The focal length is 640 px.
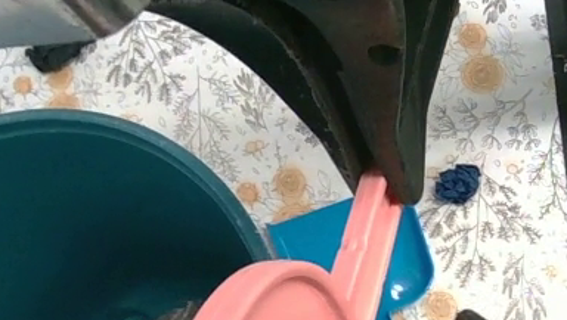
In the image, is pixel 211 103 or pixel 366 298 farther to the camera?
pixel 211 103

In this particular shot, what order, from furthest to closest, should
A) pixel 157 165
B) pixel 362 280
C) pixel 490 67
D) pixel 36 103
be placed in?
pixel 36 103
pixel 490 67
pixel 157 165
pixel 362 280

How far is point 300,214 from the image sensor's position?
0.562 m

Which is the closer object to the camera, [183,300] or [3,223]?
[3,223]

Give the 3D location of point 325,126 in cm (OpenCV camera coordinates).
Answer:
(1.3, -0.9, 18.5)

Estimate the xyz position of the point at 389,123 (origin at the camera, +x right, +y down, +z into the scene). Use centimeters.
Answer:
(2.9, -1.0, 17.3)

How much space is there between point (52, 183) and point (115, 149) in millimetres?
64

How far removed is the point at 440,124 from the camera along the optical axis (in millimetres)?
573

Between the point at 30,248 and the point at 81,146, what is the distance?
113mm

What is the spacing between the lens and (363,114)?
0.570 feet

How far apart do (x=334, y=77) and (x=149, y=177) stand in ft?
0.633

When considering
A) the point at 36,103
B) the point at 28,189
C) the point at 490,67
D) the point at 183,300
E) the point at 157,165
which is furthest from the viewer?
the point at 36,103

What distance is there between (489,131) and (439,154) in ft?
0.163

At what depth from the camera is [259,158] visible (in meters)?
0.591

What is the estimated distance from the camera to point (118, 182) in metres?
0.359

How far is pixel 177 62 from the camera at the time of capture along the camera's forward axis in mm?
646

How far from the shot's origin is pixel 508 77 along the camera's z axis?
1.903 feet

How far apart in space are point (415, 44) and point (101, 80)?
52.2 cm

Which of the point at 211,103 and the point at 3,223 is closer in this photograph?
the point at 3,223

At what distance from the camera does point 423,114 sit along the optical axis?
7.90 inches

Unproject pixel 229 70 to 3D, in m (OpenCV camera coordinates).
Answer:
(-0.050, -0.085, 0.633)

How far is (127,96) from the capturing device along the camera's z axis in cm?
64.2
